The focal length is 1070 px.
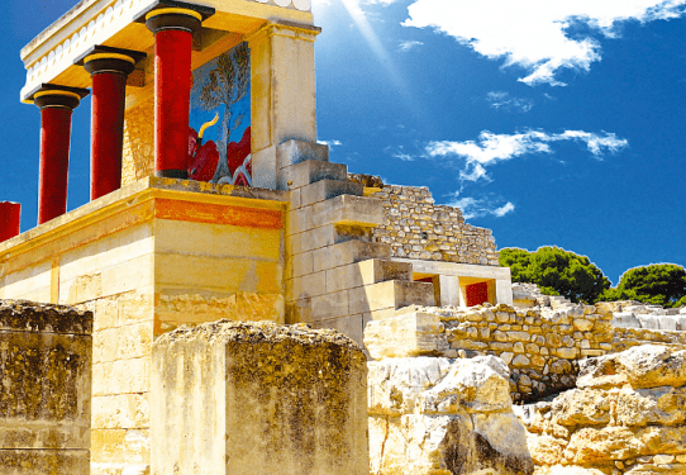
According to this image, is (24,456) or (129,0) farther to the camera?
(129,0)

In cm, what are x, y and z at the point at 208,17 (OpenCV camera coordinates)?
(-179, -292, 1410)

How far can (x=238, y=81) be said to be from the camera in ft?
48.5

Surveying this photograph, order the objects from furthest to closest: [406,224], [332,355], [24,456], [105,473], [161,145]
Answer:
1. [406,224]
2. [161,145]
3. [105,473]
4. [24,456]
5. [332,355]

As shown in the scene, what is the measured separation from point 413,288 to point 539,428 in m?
3.90

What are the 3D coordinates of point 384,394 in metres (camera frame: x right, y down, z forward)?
(0.29, 1.09, 7.49)

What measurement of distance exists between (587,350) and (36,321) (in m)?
7.37

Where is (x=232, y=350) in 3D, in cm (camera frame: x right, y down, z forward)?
(-47, 48, 463)

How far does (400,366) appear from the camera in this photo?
7597 millimetres

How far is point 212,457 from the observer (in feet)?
15.3

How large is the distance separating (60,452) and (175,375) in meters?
2.21

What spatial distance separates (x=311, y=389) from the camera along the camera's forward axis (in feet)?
15.8

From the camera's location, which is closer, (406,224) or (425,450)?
(425,450)

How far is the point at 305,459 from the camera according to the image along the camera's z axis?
15.6 ft

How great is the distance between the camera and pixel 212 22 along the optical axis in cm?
1431

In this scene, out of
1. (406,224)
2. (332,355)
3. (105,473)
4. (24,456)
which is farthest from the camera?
(406,224)

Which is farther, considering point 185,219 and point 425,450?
point 185,219

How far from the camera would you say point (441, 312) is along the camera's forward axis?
11595 mm

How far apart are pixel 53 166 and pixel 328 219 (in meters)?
7.34

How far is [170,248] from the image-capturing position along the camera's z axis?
12.4m

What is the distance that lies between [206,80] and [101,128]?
2.01 meters

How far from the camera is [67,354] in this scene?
694 centimetres

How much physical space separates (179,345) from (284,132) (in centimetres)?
905
